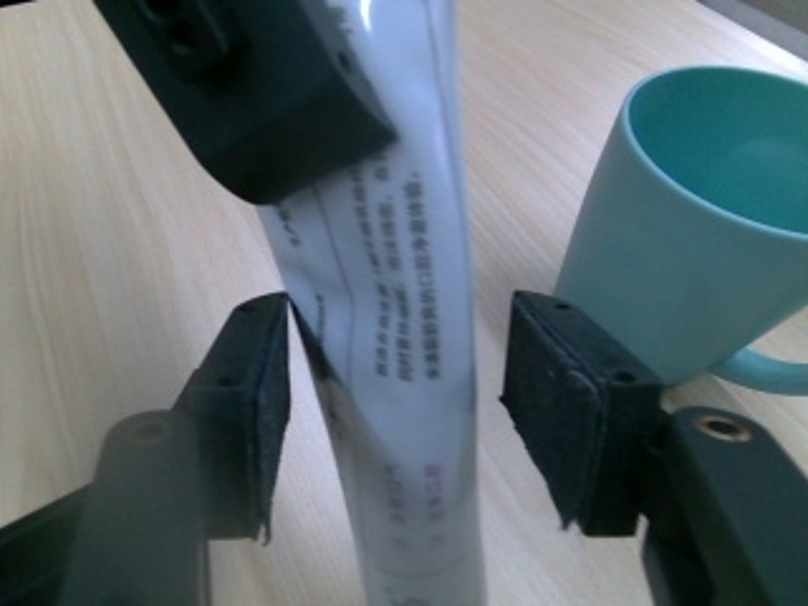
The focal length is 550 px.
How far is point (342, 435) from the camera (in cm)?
11.9
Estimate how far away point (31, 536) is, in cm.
6.2
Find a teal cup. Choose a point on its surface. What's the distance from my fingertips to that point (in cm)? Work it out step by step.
Where the fingertips would meet: pixel (393, 334), depth: about 11.2 cm
Teal cup: pixel (730, 220), depth: about 15.1 cm
Forward = object depth - fingertip depth = 15.1 - 11.2 = 3.9 cm
Right of the fingertips: about 9.6 cm
Down from the fingertips: about -2.9 cm
Distance = sqrt(forward^2 + right^2 + down^2) = sqrt(3.9^2 + 9.6^2 + (-2.9)^2) = 10.8 cm
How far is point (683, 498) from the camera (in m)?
0.062
